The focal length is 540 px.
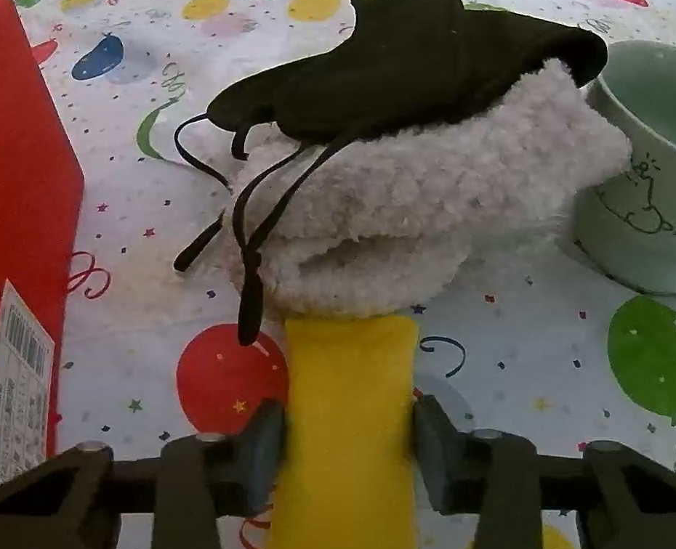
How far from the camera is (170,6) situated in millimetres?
367

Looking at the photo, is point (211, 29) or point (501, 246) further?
point (211, 29)

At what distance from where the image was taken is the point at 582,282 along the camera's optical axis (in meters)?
0.197

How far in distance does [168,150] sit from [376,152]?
0.501 ft

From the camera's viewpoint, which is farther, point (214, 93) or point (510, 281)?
point (214, 93)

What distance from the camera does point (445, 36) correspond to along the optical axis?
16.8cm

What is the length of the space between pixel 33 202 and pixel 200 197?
7.6cm

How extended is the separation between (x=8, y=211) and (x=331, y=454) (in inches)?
5.14

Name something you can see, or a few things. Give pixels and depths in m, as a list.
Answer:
- yellow cloth [350,408]: 0.145 m
- fleece [427,205]: 0.137 m

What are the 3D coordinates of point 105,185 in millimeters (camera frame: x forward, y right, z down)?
(243, -112, -43)

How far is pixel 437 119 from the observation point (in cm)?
14.0

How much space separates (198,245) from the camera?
0.681 feet

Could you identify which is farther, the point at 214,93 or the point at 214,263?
the point at 214,93

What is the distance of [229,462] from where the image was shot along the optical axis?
0.098 metres

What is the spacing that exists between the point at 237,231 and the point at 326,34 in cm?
22.0

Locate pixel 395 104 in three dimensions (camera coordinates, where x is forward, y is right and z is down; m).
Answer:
(0.146, 0.016, -0.047)

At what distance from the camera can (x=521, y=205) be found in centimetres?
13.3

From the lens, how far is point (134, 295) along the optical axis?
202mm
